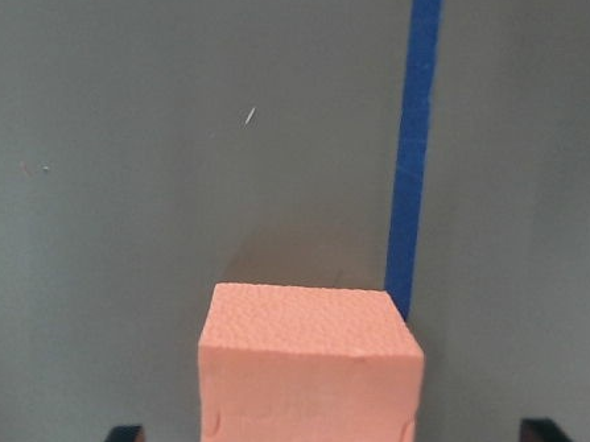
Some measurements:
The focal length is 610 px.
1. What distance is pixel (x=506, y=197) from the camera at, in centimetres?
Around 21.1 centimetres.
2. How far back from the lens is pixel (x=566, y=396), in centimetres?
About 22.4 centimetres from the camera.
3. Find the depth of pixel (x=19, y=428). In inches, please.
The camera is 8.5 inches from pixel (x=19, y=428).
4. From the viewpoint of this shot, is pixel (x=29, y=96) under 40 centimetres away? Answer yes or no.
yes
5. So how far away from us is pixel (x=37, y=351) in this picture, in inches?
It's roughly 8.4 inches from the lens.
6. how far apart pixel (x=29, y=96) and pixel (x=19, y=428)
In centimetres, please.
I'd say 11.7 centimetres.
